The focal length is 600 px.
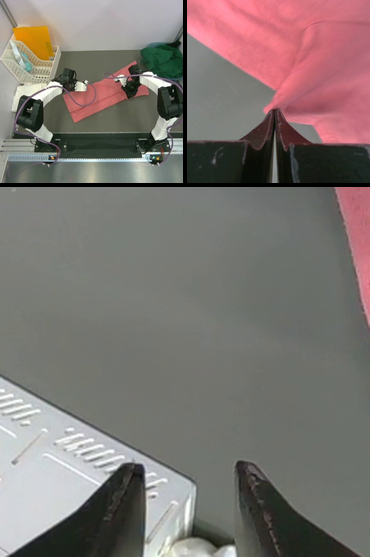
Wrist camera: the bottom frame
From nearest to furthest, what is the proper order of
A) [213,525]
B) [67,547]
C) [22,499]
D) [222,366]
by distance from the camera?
[67,547], [222,366], [22,499], [213,525]

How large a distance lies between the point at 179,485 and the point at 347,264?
156 mm

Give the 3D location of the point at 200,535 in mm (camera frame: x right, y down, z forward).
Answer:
(9, 90, 325)

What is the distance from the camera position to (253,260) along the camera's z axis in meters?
0.192

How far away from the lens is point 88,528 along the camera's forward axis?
0.099 m

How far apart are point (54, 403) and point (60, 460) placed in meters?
0.036

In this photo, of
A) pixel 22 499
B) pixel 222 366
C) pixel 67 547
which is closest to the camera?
pixel 67 547

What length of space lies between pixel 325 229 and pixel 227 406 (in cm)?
9.5

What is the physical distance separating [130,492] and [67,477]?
0.182 metres

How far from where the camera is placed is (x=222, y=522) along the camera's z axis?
30.6cm

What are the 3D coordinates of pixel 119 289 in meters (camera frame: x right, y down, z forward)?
(-0.026, -0.032, 0.236)

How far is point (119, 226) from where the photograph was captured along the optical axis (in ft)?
0.705

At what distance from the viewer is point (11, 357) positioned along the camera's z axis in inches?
12.51

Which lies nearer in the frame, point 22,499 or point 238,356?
point 238,356

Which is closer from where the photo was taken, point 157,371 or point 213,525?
point 157,371

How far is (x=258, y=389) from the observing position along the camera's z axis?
22.8 cm

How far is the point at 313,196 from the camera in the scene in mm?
167

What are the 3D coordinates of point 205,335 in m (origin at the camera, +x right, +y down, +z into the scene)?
(0.008, -0.013, 0.226)

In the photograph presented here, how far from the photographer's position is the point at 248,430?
24.8cm

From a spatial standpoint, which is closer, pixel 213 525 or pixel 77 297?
pixel 77 297

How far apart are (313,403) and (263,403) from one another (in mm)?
22

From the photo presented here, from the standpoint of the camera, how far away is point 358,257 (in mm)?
157

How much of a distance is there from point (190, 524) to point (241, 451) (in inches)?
3.01
